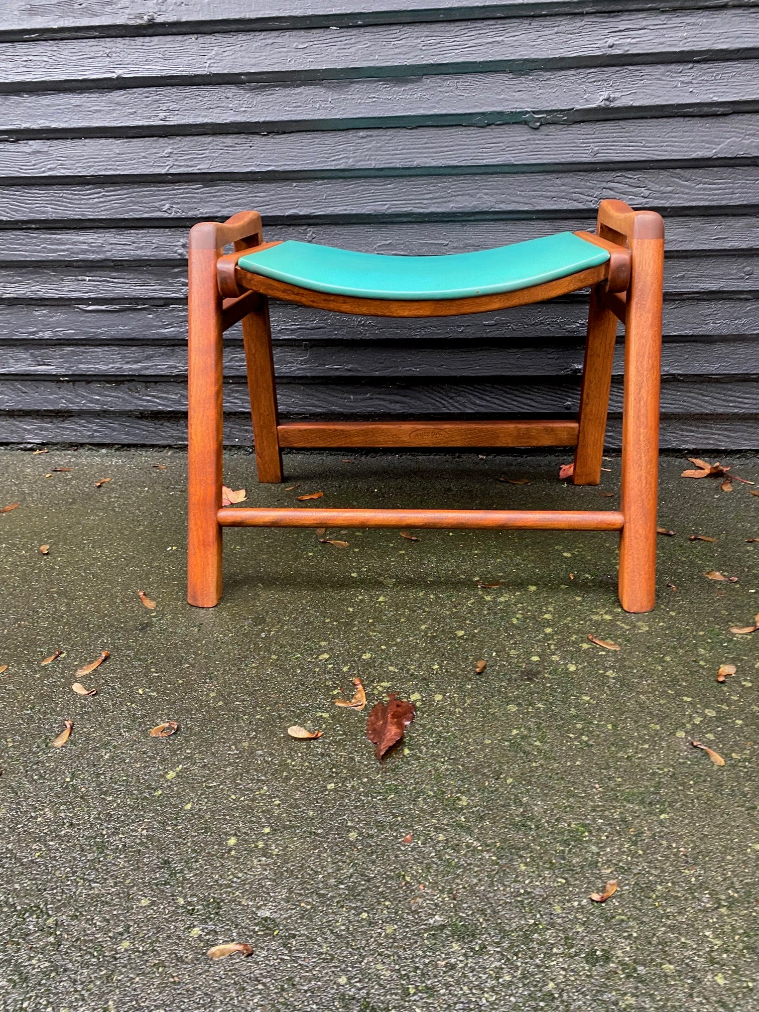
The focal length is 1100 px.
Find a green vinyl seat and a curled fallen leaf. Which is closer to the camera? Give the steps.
Green vinyl seat: at (426, 268), depth ≈ 131.5 cm
Curled fallen leaf: at (389, 723), depth ≈ 103.7 cm
Depths: 103.7 < 131.5
Closer: curled fallen leaf
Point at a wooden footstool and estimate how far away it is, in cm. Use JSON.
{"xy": [430, 293], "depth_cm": 115.3}
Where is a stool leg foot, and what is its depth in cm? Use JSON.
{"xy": [641, 428], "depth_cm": 120.0}
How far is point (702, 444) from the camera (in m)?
1.652
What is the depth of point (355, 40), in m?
1.491
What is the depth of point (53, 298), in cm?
167.5
